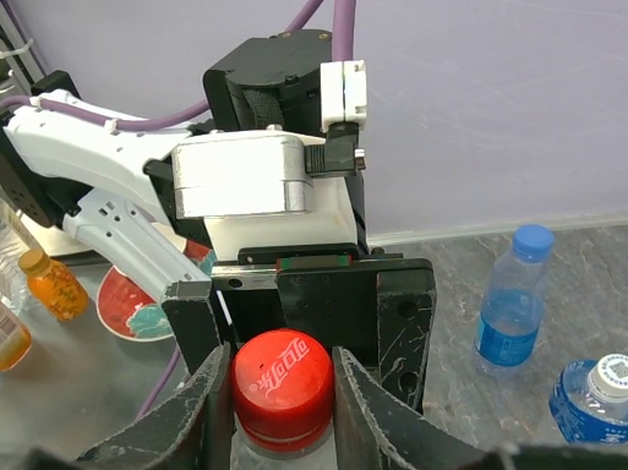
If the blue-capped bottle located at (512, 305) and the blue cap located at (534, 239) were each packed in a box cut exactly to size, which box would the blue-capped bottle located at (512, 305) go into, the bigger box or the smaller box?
the bigger box

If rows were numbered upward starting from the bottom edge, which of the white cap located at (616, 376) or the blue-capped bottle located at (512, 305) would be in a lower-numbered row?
the white cap

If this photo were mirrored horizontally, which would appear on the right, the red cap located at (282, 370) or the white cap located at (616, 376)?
the red cap

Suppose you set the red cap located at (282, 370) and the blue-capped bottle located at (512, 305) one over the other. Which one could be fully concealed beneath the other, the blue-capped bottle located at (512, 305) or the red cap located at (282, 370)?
the red cap

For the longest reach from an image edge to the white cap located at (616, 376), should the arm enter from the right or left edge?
left

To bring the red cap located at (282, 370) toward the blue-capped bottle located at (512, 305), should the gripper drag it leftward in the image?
no

